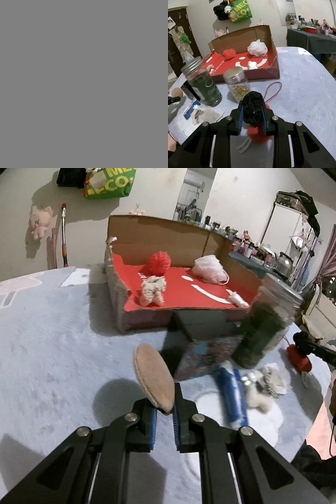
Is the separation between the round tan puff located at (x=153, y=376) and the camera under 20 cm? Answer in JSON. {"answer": true}
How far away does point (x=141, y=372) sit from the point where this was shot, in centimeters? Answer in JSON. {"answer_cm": 9.0}
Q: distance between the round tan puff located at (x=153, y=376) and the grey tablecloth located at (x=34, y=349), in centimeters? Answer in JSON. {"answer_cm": 15.1}
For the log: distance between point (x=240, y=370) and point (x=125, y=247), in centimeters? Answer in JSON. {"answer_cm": 34.1}
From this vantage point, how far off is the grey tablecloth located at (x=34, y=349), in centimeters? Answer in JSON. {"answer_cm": 13.5}
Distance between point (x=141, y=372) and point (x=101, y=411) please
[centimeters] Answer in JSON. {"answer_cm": 6.3}
